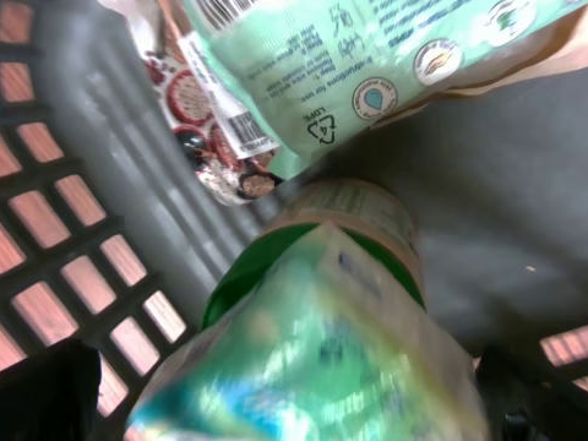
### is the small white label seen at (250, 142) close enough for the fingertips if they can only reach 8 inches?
yep

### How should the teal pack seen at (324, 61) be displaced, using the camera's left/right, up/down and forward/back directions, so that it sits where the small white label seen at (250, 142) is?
1.0 inches left / 0.6 inches down / 1.7 inches forward

